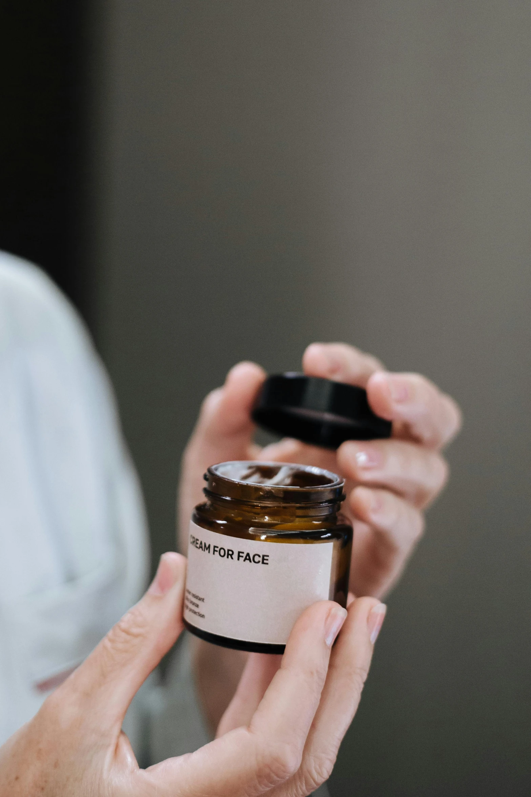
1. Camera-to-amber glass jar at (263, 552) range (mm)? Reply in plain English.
The depth at the amber glass jar at (263, 552) is 295 millimeters.
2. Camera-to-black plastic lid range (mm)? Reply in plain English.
The depth at the black plastic lid is 409 millimeters.
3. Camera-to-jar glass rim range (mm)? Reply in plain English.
The depth at the jar glass rim is 304 millimeters.
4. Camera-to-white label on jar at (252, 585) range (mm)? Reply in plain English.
The depth at the white label on jar at (252, 585) is 298 millimeters.
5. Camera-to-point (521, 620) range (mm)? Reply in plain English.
The depth at point (521, 620) is 386 millimeters.
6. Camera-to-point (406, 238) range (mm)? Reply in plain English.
The depth at point (406, 238) is 447 millimeters.
